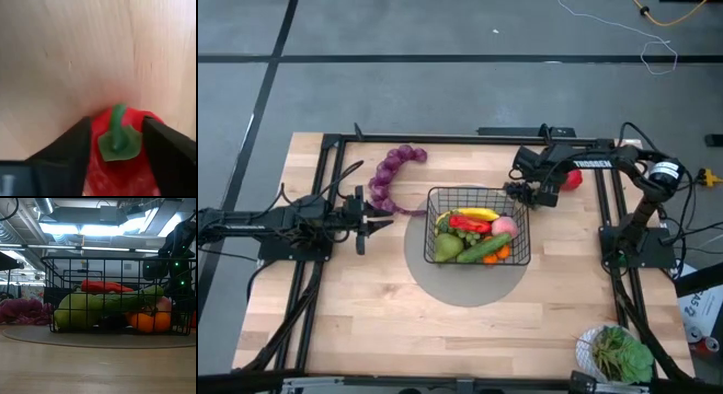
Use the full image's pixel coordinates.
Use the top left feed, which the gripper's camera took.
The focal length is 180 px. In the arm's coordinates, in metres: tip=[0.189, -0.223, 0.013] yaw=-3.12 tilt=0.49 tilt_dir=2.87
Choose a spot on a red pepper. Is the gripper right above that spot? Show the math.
Red pepper: at (120, 148)
Where the gripper would land: (116, 127)
Offset right in the picture ≈ -0.006 m (measured in the arm's xy plane; from this camera angle, the point appears right of the landing spot)
Offset up in the picture ≈ -0.003 m
Picture right, in the arm's axes = (cos(yaw), sin(yaw)) = (cos(-3.12), sin(-3.12)) = (-1.000, -0.022)
Picture up, in the arm's axes = (-sin(yaw), cos(yaw)) = (0.022, -1.000)
Move = offset right · picture right + offset up · picture up = -0.006 · (-1.000, -0.022) + (-0.003) · (0.022, -1.000) = (0.006, 0.003) m
Target = tip + move = (0.189, -0.223) + (0.006, 0.003) = (0.195, -0.220) m
Distance to move = √(0.006² + 0.003²) = 0.007 m
Lined up (within 0.02 m)? 0.007 < 0.02, so yes
